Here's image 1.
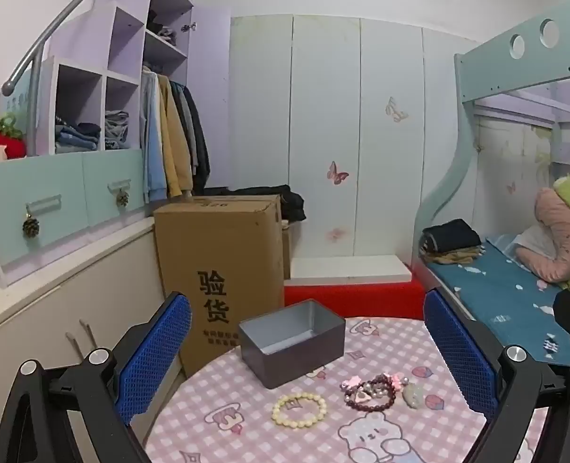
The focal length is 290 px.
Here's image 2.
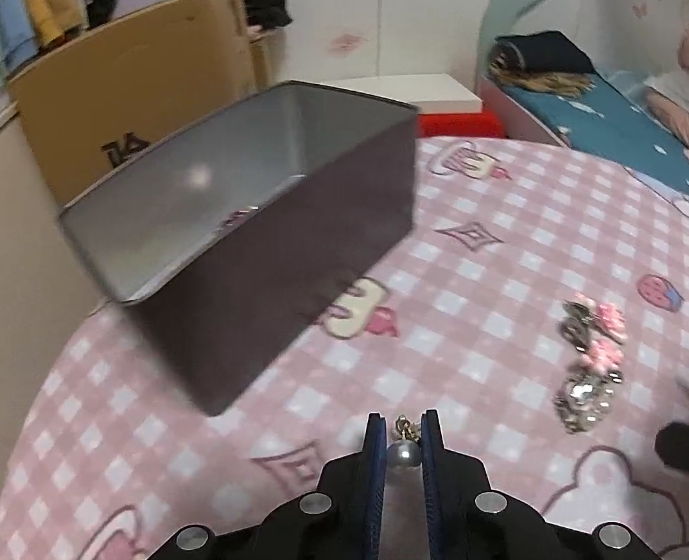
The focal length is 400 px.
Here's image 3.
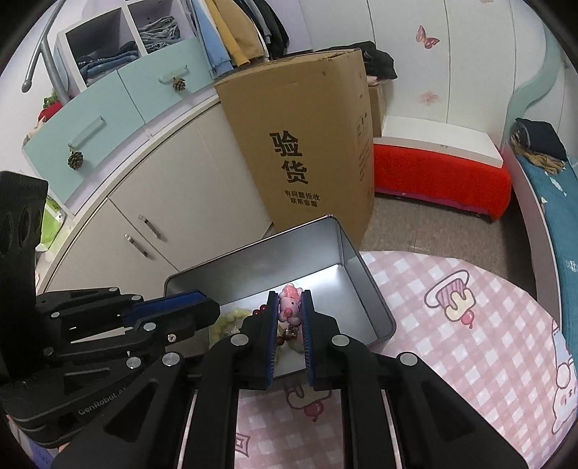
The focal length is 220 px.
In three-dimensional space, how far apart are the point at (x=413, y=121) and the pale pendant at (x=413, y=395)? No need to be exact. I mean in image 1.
The vector from the point at (x=413, y=121) to the pale pendant at (x=413, y=395) has a length of 157 cm.
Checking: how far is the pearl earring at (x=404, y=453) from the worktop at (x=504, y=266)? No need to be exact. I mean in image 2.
The distance of the pearl earring at (x=404, y=453) from the worktop at (x=504, y=266) is about 11 cm.
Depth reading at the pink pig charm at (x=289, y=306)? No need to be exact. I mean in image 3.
The image puts the pink pig charm at (x=289, y=306) at a depth of 12 cm.
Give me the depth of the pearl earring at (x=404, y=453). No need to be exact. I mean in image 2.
Relative to the camera, the pearl earring at (x=404, y=453) sits at a depth of 12 cm.
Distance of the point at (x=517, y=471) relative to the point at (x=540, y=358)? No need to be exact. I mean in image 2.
From the point at (x=540, y=358) to the point at (x=517, y=471) it is 5 cm.
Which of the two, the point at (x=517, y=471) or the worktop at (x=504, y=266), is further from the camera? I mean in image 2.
From the camera's viewpoint, the farther of the point at (x=517, y=471) and the worktop at (x=504, y=266) is the worktop at (x=504, y=266).
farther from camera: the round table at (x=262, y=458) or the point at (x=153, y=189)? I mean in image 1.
Checking the round table at (x=262, y=458) against the point at (x=153, y=189), the farther from the camera turns out to be the point at (x=153, y=189).
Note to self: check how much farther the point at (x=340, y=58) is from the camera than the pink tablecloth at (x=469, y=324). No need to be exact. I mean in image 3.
From the camera, the point at (x=340, y=58) is more distant than the pink tablecloth at (x=469, y=324) by 30 cm.
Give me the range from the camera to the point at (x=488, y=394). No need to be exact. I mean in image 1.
Along the camera's viewing axis, the point at (x=488, y=394) is 6 cm out.
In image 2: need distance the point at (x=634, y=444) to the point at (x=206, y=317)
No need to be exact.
As the crow flies, the point at (x=634, y=444) to the point at (x=206, y=317) is 17 cm.
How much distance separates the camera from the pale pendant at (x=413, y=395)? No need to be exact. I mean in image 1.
The image puts the pale pendant at (x=413, y=395) at a depth of 33 cm.
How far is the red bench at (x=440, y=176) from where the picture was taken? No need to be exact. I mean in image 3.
The camera sees the red bench at (x=440, y=176) at a depth of 85 cm.
